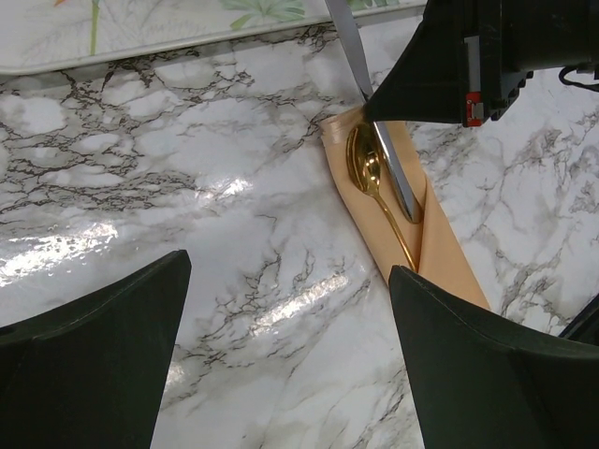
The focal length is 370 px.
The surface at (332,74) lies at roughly 302 millimetres from the camera.
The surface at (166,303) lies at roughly 129 millimetres from the camera.
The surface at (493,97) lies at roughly 197 millimetres from the camera.
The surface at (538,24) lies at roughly 175 millimetres from the camera.
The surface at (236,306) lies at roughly 249 millimetres from the camera.
